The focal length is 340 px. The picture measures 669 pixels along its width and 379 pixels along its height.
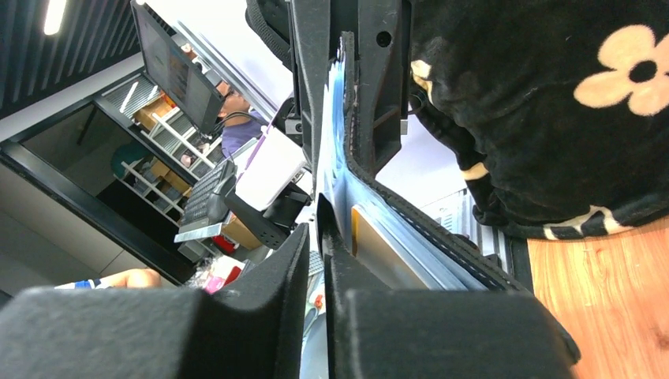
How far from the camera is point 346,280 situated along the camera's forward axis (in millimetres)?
85

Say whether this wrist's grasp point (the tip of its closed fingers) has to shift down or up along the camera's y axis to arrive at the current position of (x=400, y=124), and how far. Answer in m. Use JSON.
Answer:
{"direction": "up", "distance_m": 0.057}

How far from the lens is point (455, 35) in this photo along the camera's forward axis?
1.205 feet

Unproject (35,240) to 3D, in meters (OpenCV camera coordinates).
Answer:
(-3.304, 0.591, 3.745)

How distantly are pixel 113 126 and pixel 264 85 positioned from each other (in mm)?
4564

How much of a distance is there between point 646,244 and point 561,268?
96mm

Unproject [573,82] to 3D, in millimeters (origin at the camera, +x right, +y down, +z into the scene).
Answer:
(256, -111, 355)

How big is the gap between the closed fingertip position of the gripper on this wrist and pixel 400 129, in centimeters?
9.0

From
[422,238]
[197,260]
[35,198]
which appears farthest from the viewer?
[197,260]

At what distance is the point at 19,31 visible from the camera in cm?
264.1

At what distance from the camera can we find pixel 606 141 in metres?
0.38

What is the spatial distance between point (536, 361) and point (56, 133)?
4.93 metres

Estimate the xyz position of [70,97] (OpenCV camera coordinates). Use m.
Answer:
(-2.881, -0.992, 3.710)

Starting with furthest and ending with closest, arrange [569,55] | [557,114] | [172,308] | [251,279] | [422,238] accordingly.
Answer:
[557,114], [569,55], [422,238], [251,279], [172,308]

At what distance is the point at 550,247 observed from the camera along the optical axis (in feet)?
1.64

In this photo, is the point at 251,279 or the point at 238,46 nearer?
the point at 251,279

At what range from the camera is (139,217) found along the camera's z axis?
13.568 feet

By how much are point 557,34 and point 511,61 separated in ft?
0.15

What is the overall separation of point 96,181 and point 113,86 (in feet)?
3.87

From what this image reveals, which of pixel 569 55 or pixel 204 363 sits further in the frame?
pixel 569 55

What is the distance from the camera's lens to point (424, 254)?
0.342 ft

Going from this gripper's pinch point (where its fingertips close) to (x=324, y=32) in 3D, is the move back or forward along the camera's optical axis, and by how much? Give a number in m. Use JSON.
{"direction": "forward", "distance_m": 0.022}

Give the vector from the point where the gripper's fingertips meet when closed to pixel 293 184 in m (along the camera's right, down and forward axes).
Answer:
(-0.054, -0.024, 0.392)

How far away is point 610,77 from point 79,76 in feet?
15.74

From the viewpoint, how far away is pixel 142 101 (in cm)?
422.7

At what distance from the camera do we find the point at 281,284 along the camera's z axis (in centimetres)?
8.2

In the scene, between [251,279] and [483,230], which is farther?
[483,230]
